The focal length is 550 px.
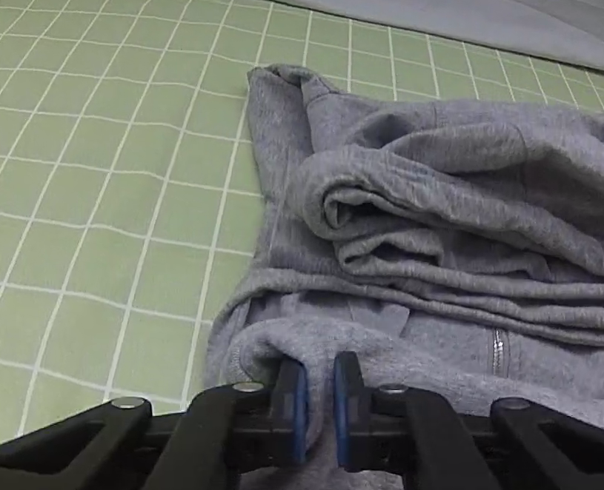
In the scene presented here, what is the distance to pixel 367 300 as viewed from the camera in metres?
0.298

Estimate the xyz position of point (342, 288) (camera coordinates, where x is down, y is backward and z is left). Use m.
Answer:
(0.023, -0.290, -0.021)

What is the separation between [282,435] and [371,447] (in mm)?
16

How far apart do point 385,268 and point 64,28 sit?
1.153 feet

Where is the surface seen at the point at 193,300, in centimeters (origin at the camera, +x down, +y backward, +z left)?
(3.0, -29.3, 5.9)

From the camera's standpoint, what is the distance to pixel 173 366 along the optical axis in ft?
0.882

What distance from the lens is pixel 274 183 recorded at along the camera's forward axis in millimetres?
339

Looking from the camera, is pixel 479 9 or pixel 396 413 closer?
pixel 396 413

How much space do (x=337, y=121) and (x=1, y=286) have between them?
0.726 feet

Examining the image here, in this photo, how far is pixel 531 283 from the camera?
0.300 meters

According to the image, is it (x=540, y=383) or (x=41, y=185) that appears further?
(x=41, y=185)

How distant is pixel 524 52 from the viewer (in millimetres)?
523

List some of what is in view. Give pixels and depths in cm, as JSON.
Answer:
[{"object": "zipper", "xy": [499, 349], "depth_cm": 28.9}, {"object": "green checked sheet", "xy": [27, 227], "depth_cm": 30.1}, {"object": "grey zip hoodie", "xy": [479, 242], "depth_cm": 30.3}]

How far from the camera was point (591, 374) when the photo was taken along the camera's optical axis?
28.6 centimetres

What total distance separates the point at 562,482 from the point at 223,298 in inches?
9.58

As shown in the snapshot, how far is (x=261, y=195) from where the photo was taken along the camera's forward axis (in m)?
0.346

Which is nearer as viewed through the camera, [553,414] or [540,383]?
[553,414]

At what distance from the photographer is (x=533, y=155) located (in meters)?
0.272
